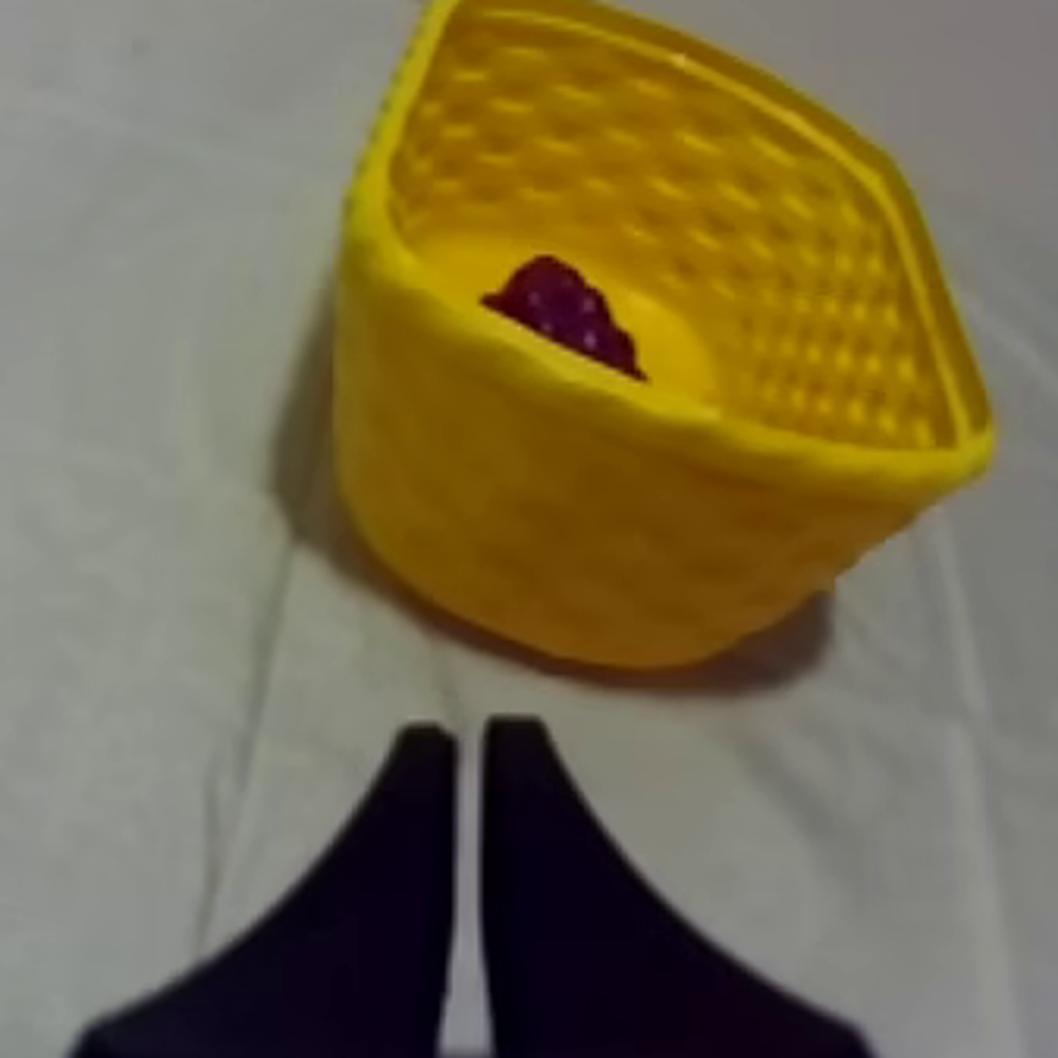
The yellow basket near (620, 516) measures 160 millimetres across.
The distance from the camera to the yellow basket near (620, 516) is 288 millimetres.
